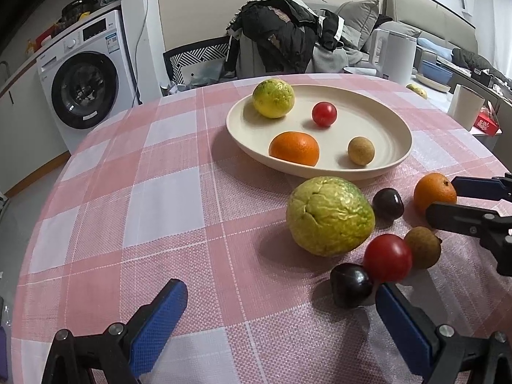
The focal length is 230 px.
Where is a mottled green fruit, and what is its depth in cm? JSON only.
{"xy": [330, 216], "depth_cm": 11.3}
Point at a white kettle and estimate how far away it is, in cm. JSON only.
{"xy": [397, 48], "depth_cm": 56.0}
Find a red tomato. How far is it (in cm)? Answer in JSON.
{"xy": [387, 254], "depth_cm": 11.5}
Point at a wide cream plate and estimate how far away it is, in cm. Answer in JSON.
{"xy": [363, 116], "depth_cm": 26.2}
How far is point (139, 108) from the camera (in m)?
0.330
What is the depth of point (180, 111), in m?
0.298
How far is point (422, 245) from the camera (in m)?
0.122
